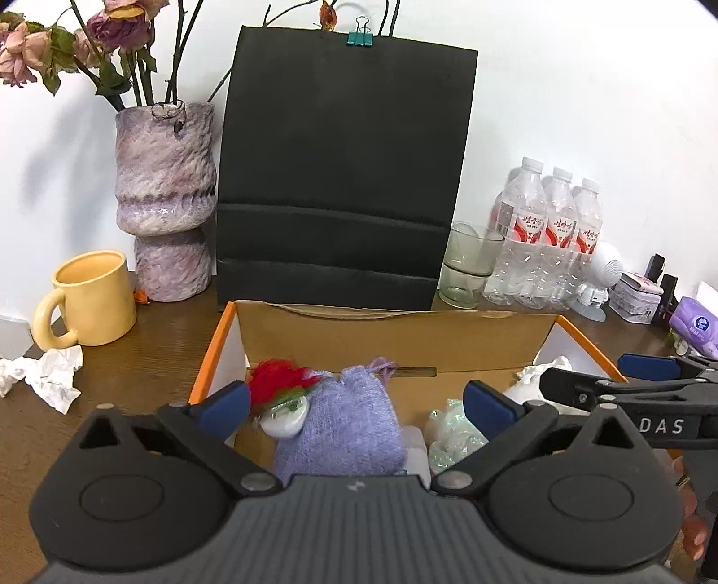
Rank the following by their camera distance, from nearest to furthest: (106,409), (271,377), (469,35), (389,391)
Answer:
(106,409), (271,377), (389,391), (469,35)

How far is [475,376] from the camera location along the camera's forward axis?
0.33 m

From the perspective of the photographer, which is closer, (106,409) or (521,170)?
(106,409)

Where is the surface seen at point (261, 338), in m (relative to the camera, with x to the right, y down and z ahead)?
(-0.082, 0.033, 0.281)

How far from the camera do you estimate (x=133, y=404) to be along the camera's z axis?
23.1 centimetres

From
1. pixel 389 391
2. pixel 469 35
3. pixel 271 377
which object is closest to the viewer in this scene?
pixel 271 377

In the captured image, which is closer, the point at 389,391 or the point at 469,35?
the point at 389,391

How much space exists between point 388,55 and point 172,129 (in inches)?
9.24

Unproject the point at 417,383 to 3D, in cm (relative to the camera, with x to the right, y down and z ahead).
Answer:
(5.8, 7.9, 30.9)

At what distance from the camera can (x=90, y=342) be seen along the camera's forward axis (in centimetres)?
27.4

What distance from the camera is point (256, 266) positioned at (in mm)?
360

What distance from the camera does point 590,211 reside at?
425 millimetres

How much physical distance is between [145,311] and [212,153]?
21.1cm

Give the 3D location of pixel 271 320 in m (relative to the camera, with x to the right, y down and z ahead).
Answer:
(-0.071, 0.016, 0.273)

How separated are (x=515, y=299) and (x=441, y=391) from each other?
10.96 inches

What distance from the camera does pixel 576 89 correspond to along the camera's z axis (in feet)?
1.20

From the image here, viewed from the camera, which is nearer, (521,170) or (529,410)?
(529,410)

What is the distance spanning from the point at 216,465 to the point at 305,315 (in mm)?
214

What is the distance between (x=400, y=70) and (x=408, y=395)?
1.044 feet

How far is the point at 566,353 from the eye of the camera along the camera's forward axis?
0.30 m

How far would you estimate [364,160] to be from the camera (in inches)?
12.57

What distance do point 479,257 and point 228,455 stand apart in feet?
1.35

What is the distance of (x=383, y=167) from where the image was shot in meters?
0.32
